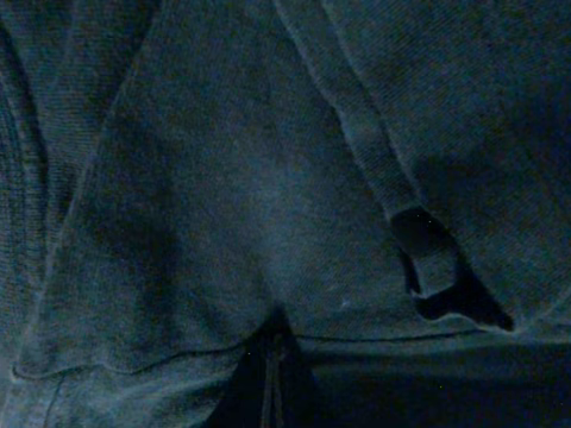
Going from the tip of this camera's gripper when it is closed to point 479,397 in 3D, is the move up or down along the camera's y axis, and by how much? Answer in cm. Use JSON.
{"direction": "down", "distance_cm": 1.8}

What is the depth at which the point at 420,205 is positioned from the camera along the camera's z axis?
0.086m

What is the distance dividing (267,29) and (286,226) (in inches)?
1.54

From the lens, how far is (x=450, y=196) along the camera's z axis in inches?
3.37

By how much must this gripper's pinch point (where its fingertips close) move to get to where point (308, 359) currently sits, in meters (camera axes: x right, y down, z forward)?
(0.009, 0.003, 0.001)

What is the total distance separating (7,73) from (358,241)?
0.075m

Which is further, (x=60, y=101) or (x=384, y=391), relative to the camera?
(x=384, y=391)

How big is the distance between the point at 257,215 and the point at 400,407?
0.069 meters

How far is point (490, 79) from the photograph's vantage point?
0.078 meters

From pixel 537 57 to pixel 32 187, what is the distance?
103 mm

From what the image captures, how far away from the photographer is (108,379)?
0.289 ft

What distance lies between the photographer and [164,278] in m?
0.084

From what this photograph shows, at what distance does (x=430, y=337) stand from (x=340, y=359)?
2.3 cm

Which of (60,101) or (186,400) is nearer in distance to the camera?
(60,101)

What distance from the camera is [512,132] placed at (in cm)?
8.3

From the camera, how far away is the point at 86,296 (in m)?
0.082

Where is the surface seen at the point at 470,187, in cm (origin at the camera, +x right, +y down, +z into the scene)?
(4.0, -0.6, 8.5)

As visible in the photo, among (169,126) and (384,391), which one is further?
(384,391)

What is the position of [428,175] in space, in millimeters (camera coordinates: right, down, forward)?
(31, -8, 84)

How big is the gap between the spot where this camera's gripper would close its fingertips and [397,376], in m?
0.036

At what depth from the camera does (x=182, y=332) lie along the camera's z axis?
0.087 meters

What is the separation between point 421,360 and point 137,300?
0.074m

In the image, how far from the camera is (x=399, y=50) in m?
0.073

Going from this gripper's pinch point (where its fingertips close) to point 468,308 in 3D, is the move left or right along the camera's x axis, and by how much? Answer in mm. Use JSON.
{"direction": "right", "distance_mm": 46}

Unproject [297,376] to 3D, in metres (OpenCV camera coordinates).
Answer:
(0.002, 0.029, 0.070)
